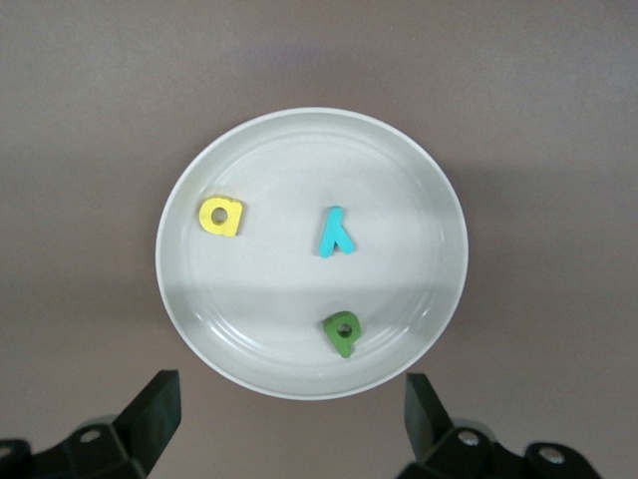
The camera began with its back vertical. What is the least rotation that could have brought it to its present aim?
73°

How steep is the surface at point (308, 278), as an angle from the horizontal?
1°

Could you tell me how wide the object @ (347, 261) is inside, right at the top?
19.1 centimetres

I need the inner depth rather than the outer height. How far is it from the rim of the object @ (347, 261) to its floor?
2.2 centimetres

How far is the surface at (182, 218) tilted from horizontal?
46°

